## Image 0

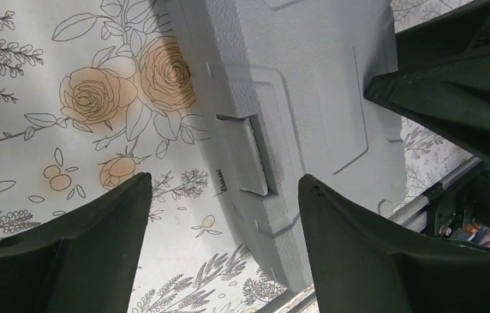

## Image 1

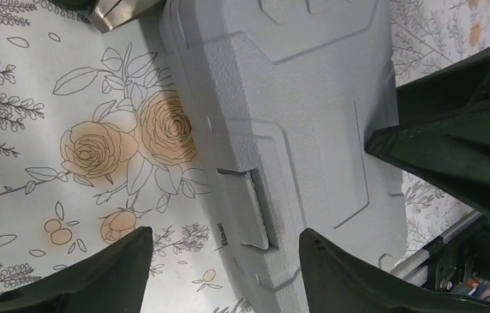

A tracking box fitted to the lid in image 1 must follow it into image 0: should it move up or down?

up

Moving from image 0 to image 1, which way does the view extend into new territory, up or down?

up

